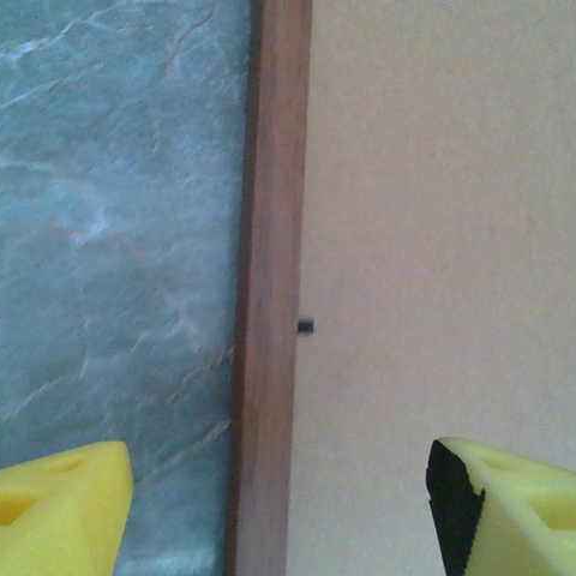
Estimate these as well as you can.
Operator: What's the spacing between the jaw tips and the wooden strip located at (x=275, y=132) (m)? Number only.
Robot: 0.092
